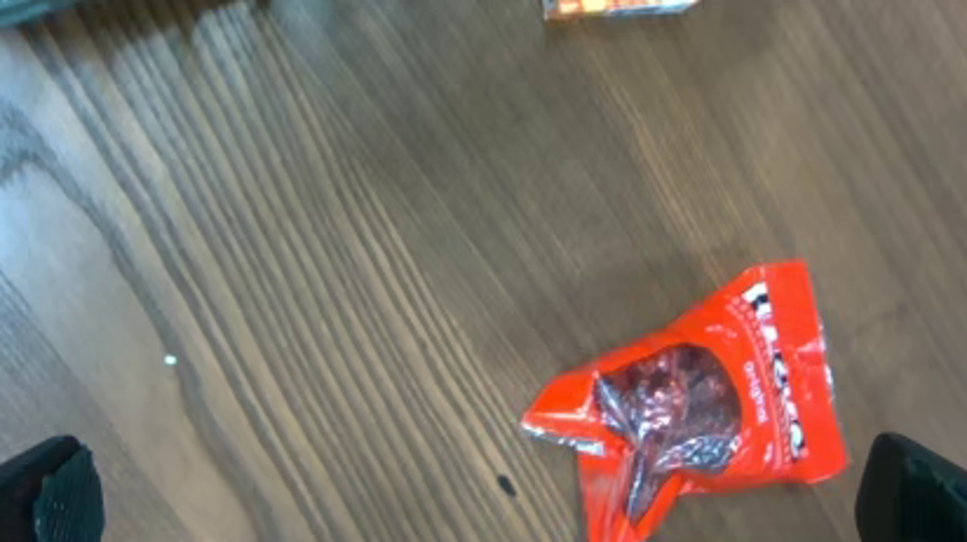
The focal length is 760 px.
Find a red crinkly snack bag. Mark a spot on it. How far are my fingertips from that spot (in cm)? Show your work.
Where the fingertips would meet: at (470, 478), depth: about 9.5 cm
Red crinkly snack bag: at (695, 414), depth: about 34.4 cm
Ahead = object depth - fingertip depth = 34.4 - 9.5 = 24.9 cm
Right of the fingertips: about 10.0 cm
Down from the fingertips: about 5.9 cm
Distance = sqrt(ahead^2 + right^2 + down^2) = sqrt(24.9^2 + 10.0^2 + 5.9^2) = 27.5 cm
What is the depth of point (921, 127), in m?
0.42
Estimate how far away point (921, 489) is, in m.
0.08
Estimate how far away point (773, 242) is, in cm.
40.2
